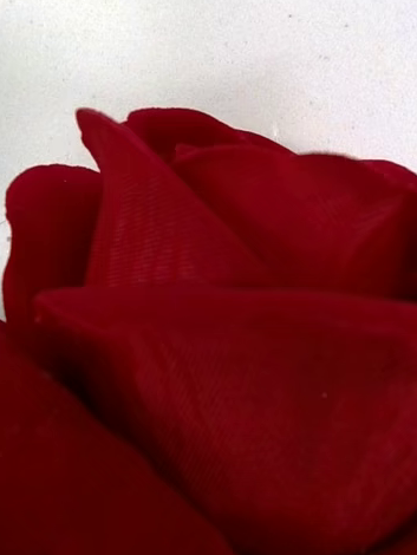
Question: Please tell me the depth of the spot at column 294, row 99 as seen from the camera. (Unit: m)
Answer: 0.094 m

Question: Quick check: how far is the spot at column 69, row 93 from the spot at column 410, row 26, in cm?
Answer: 7.0 cm

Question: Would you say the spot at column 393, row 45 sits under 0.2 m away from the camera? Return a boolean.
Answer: true

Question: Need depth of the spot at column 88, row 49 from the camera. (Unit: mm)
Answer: 95 mm

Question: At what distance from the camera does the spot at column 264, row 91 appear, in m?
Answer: 0.094 m

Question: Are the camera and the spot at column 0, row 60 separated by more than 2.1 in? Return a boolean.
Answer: true

